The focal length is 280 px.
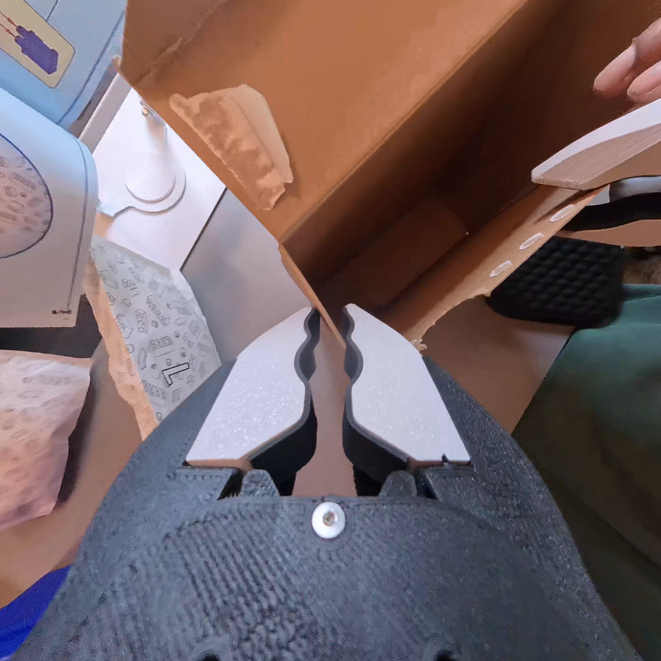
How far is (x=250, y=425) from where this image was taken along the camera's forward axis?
0.071m

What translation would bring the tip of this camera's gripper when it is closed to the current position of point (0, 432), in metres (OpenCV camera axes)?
(-0.356, 0.120, 0.155)

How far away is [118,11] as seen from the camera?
0.190 m

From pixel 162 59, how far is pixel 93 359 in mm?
388

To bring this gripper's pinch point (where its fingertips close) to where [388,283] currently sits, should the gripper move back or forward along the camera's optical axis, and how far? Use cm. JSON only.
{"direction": "forward", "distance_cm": 20.2}

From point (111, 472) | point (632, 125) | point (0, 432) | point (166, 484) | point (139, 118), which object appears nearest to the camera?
point (166, 484)

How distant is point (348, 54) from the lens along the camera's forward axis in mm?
106

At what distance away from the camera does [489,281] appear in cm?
13.7

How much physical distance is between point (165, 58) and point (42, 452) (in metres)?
0.434

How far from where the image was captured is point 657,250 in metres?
1.134

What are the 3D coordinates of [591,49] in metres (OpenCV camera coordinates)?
(0.135, -0.146, 0.144)

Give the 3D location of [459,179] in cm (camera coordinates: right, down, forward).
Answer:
(13.1, -15.4, 28.2)

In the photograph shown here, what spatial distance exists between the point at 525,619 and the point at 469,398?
48 mm

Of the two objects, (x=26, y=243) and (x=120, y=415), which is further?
(x=120, y=415)

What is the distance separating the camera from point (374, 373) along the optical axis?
0.289 ft

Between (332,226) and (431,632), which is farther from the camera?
(332,226)

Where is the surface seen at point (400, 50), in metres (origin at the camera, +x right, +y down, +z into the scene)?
(0.027, -0.109, 0.108)

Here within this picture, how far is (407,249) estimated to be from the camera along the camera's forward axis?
13.37 inches

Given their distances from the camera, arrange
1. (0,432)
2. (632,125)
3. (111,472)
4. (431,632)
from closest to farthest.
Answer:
(431,632) < (632,125) < (0,432) < (111,472)

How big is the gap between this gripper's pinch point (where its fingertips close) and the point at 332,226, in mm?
50

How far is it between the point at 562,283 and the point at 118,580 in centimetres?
48.4

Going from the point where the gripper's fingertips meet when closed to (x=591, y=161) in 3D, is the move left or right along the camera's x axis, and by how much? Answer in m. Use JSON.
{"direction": "right", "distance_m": 0.110}

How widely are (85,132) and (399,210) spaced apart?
262mm

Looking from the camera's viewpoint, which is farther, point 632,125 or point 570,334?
point 570,334

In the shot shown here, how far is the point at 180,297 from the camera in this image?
327 millimetres

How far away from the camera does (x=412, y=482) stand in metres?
0.059

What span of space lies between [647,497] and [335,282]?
0.382 meters
